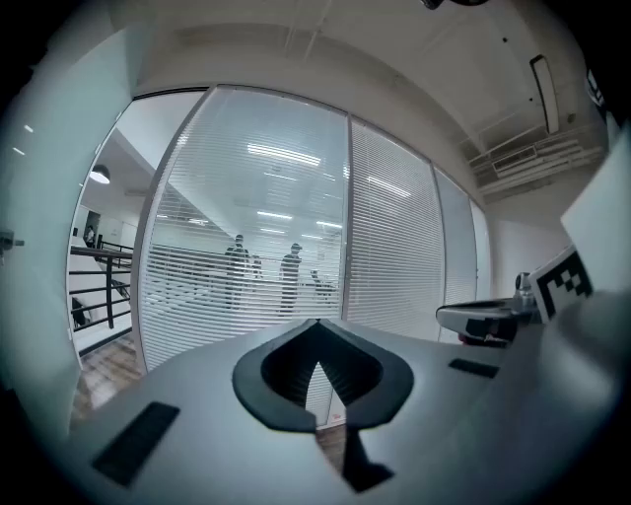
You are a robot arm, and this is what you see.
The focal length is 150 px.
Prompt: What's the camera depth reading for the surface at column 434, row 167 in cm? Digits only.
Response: 108.3

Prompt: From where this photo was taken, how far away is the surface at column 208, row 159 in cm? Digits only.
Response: 58.1

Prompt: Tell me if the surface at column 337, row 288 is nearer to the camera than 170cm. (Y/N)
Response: Y

